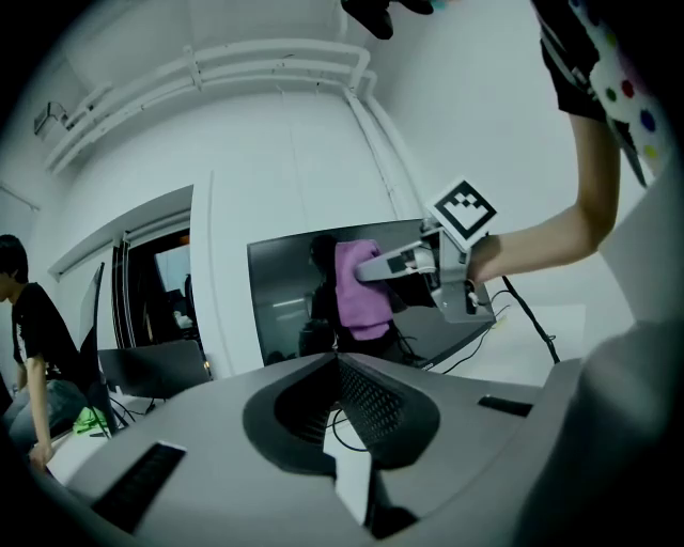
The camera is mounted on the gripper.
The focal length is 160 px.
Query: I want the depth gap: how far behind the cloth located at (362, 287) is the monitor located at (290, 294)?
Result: Approx. 78mm
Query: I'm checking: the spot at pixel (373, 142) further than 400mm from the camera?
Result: Yes
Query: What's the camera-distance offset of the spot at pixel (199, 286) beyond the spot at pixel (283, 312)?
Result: Approx. 282mm
